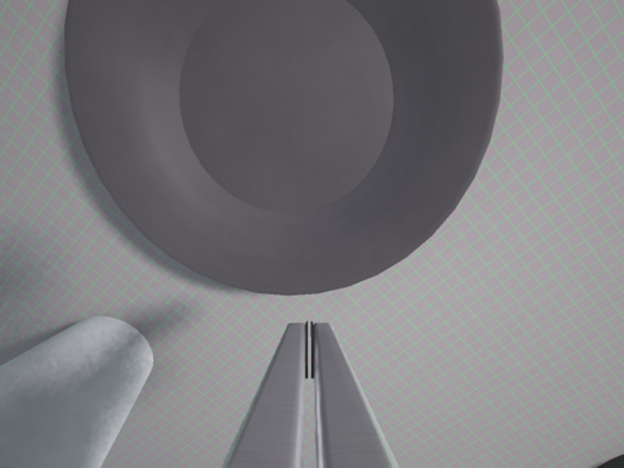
* **the cup at <71, 395> z distance from camera:** 146 millimetres.
* **measured depth of point <372, 395>:** 214 millimetres.
* **point <571, 402> to point <39, 110> depth separation:** 47 millimetres.
* **distance point <597, 217> to the cup at <71, 395>:** 291 millimetres.
